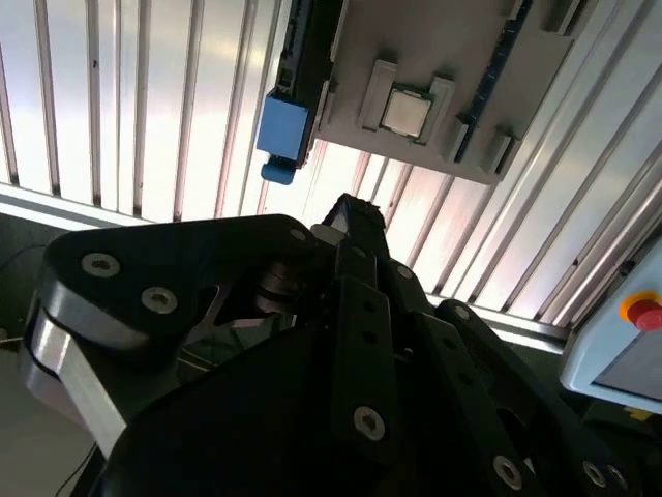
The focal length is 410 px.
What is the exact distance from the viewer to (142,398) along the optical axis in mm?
66

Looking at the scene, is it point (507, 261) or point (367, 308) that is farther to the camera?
point (507, 261)

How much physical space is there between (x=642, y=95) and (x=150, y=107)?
0.41 metres

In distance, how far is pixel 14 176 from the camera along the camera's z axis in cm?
39.8

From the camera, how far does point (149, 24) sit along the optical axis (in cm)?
32.1

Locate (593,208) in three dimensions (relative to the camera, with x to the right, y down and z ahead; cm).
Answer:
(24.8, -3.6, 38.1)

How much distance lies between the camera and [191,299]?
77 millimetres

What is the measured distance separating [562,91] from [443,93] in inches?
3.94

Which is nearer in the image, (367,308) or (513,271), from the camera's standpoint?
(367,308)

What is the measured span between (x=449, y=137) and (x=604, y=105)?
129 millimetres

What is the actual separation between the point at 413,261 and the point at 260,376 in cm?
36.5

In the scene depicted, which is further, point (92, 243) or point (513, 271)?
point (513, 271)

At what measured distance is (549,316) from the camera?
0.45 m

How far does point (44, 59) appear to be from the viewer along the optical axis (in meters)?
0.34

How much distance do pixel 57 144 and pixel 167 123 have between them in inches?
4.36

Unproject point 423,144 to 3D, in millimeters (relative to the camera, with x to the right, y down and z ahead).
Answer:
(78, -84, 339)

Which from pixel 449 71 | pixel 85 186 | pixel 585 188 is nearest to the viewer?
pixel 449 71

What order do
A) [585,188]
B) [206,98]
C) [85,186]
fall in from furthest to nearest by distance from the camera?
1. [85,186]
2. [585,188]
3. [206,98]

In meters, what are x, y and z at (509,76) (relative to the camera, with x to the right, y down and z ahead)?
(0.140, -0.132, 0.316)

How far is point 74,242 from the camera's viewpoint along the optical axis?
0.07 metres

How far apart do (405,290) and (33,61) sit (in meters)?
0.39

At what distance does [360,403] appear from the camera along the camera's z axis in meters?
0.07

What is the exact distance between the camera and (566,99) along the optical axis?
332 millimetres
